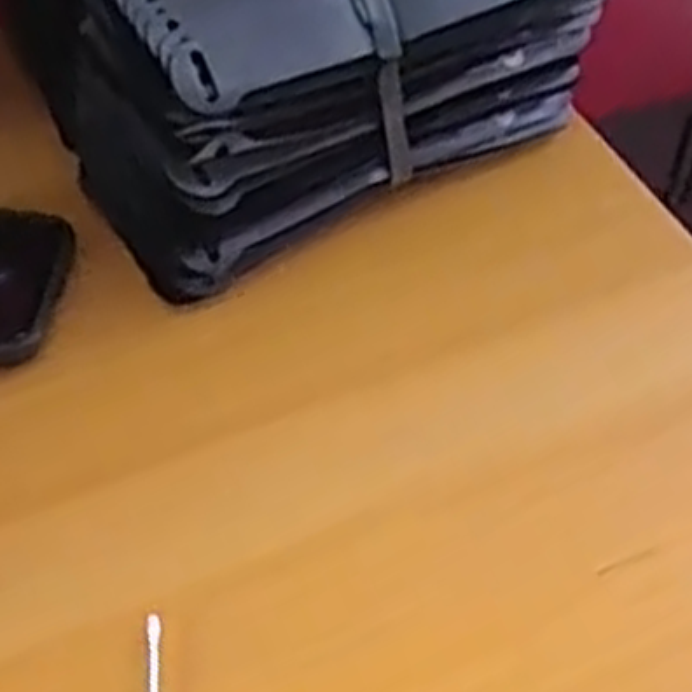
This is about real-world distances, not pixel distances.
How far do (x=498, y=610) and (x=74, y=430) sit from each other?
167mm

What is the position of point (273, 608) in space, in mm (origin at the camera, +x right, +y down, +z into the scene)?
(-24, 88, 433)

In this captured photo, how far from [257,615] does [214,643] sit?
1.8 centimetres

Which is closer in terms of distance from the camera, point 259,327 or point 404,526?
point 404,526

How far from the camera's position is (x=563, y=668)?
1.409ft

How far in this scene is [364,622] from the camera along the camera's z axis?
1.423 ft

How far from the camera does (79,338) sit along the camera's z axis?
0.51 m

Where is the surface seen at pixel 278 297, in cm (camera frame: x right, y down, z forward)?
(-2.7, -1.9, 52.3)

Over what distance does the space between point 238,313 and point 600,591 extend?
0.18m

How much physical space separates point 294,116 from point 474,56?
8.7 cm

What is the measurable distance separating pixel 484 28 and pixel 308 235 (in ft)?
0.36

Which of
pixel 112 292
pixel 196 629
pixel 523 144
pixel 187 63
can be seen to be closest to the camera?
pixel 196 629

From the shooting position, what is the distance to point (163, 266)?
517mm

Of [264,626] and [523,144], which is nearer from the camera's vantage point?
[264,626]

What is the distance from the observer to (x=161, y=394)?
0.49m

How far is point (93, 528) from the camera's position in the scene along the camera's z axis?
1.475ft

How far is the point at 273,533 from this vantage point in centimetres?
45.2

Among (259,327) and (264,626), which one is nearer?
(264,626)

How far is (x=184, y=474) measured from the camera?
46.9 centimetres

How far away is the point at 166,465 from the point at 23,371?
74 mm

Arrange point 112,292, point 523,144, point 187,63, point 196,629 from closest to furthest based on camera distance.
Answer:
point 196,629, point 187,63, point 112,292, point 523,144

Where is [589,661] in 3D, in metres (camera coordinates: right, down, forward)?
(0.081, 0.104, 0.432)

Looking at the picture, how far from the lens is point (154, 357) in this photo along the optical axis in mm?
502
